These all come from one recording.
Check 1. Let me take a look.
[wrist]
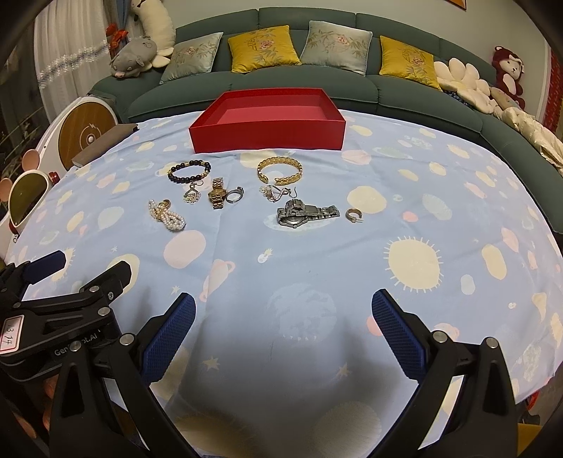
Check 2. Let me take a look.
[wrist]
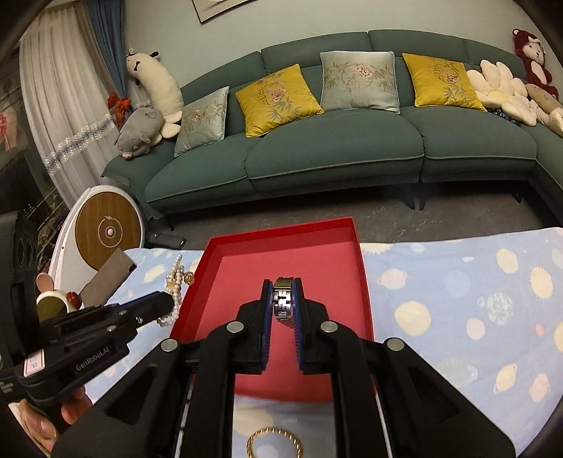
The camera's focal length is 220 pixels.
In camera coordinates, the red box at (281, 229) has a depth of 33.4 centimeters.
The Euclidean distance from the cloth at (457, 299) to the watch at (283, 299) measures 24.4 centimeters.
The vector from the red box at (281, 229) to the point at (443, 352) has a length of 28.5 centimeters.
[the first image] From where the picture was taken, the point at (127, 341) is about 6.0 centimeters away.
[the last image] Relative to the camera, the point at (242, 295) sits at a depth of 31.4 centimeters.
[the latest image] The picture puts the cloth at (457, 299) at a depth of 19.7 centimeters.
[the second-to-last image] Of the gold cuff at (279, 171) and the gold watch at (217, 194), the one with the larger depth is the gold cuff.
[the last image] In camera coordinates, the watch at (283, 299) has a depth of 11.2 centimeters.
